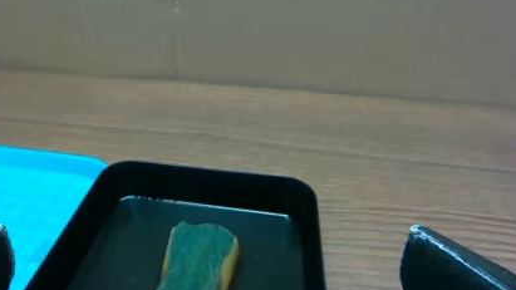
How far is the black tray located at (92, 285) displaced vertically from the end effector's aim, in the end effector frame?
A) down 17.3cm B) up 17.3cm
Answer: A
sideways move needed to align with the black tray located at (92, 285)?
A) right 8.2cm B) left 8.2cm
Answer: B
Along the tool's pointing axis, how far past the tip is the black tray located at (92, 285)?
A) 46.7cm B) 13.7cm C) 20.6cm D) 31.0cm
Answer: B
